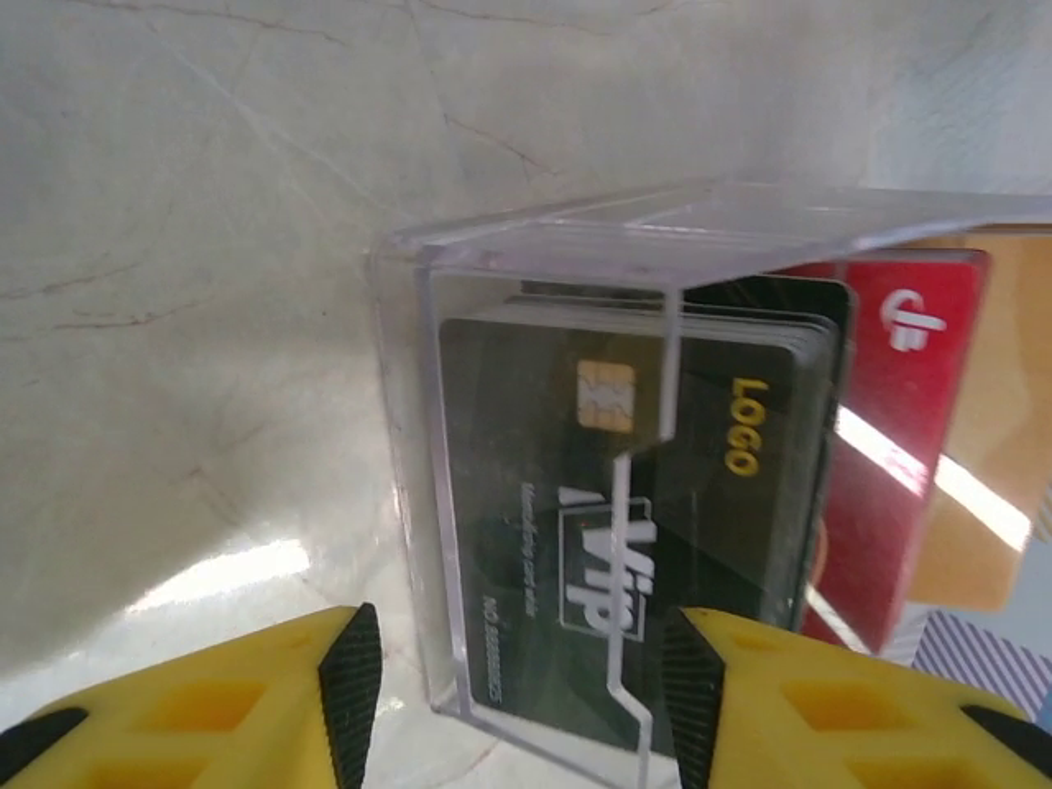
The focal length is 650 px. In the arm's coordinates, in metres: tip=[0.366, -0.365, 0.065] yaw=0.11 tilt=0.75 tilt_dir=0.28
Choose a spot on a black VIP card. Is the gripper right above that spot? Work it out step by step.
Black VIP card: pixel (546, 401)
Where the gripper would land: (376, 535)
Offset right in the picture ≈ 0.016 m
Offset up in the picture ≈ 0.029 m
Picture right, in the arm's axes = (cos(yaw), sin(yaw)) = (cos(0.11), sin(0.11)) = (0.994, 0.110)
Picture up, in the arm's axes = (-sin(yaw), cos(yaw)) = (-0.110, 0.994)
Move = offset right · picture right + offset up · picture up = 0.016 · (0.994, 0.110) + 0.029 · (-0.110, 0.994) = (0.013, 0.031) m
Goal = tip + move = (0.366, -0.365) + (0.013, 0.031) = (0.379, -0.334) m
Distance to move = √(0.013² + 0.031²) = 0.034 m
Lined up (within 0.02 m)? 0.034 ≥ 0.02, so no
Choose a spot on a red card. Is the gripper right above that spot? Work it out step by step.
Red card: pixel (918, 296)
Where the gripper would land: (376, 535)
Offset right in the picture ≈ 0.069 m
Offset up in the picture ≈ 0.044 m
Picture right, in the arm's axes = (cos(yaw), sin(yaw)) = (cos(0.11), sin(0.11)) = (0.994, 0.110)
Picture up, in the arm's axes = (-sin(yaw), cos(yaw)) = (-0.110, 0.994)
Move = offset right · picture right + offset up · picture up = 0.069 · (0.994, 0.110) + 0.044 · (-0.110, 0.994) = (0.064, 0.051) m
Goal = tip + move = (0.366, -0.365) + (0.064, 0.051) = (0.430, -0.314) m
Distance to move = √(0.064² + 0.051²) = 0.082 m
Lined up (within 0.02 m)? 0.082 ≥ 0.02, so no
